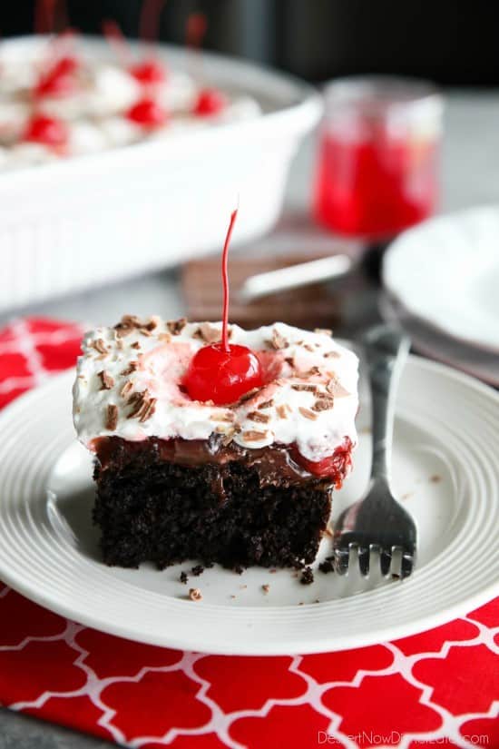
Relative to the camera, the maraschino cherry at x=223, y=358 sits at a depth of 432mm.
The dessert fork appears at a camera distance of 452mm.
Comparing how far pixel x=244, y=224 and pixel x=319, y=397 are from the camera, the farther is pixel x=244, y=224.
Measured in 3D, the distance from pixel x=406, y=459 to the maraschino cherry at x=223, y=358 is 84mm.
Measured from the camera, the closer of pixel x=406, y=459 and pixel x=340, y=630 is pixel x=340, y=630.
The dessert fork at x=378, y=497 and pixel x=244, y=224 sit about 247mm from each other.
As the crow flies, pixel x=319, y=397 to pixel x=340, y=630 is 68mm.
